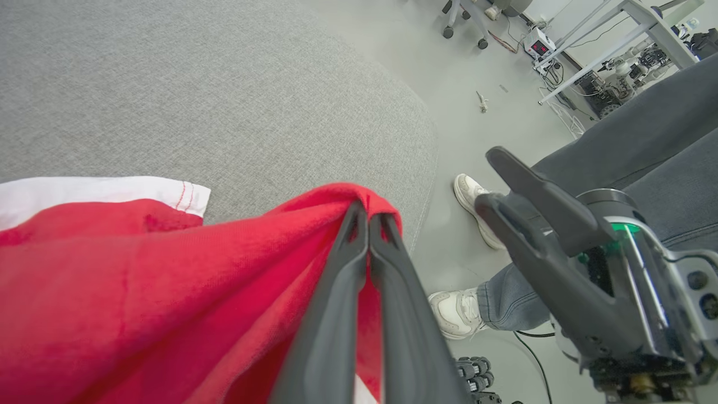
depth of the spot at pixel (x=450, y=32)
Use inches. 58.2 in
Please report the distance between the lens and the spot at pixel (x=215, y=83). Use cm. 23.5 cm
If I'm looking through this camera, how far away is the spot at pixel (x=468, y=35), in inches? 66.4 in
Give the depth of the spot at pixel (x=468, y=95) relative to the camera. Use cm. 131.0 cm
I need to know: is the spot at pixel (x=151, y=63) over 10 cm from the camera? yes
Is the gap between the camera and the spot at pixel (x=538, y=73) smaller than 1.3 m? no
